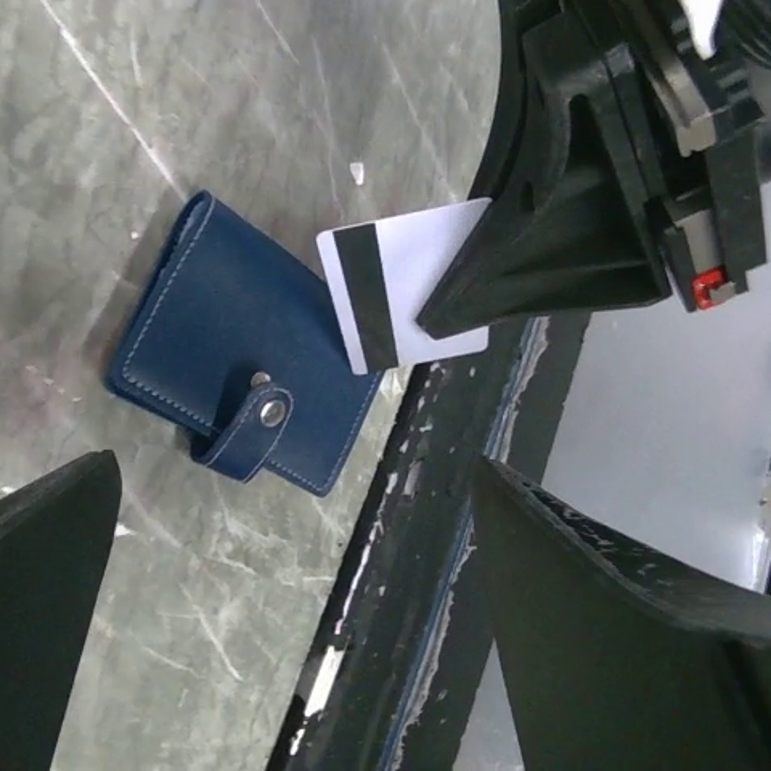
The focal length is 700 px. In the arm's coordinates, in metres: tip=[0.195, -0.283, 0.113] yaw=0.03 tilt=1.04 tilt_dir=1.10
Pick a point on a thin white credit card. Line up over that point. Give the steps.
Thin white credit card: at (386, 256)
Going straight down, the gripper lands at: (103, 432)
Gap right in the picture ≈ 0.066 m
Gap up in the picture ≈ 0.058 m
Picture right, in the arm's axes = (cos(yaw), sin(yaw)) = (cos(0.03), sin(0.03)) = (1.000, 0.030)
Picture up, in the arm's axes = (-sin(yaw), cos(yaw)) = (-0.030, 1.000)
Move = gap right · picture right + gap up · picture up = 0.066 · (1.000, 0.030) + 0.058 · (-0.030, 1.000) = (0.064, 0.060) m
New position = tip + move = (0.195, -0.283) + (0.064, 0.060) = (0.259, -0.223) m
Length of the move = √(0.064² + 0.060²) = 0.088 m
Lined up to begin with (within 0.02 m)? 0.088 ≥ 0.02, so no
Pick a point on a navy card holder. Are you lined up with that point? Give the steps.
Navy card holder: at (230, 365)
Going straight down, the gripper lands at: (103, 432)
Gap right in the picture ≈ 0.040 m
Gap up in the picture ≈ 0.023 m
Picture right, in the arm's axes = (cos(yaw), sin(yaw)) = (cos(0.03), sin(0.03)) = (1.000, 0.030)
Picture up, in the arm's axes = (-sin(yaw), cos(yaw)) = (-0.030, 1.000)
Move = gap right · picture right + gap up · picture up = 0.040 · (1.000, 0.030) + 0.023 · (-0.030, 1.000) = (0.039, 0.024) m
New position = tip + move = (0.195, -0.283) + (0.039, 0.024) = (0.234, -0.259) m
Length of the move = √(0.039² + 0.024²) = 0.046 m
Lined up (within 0.02 m)? 0.046 ≥ 0.02, so no
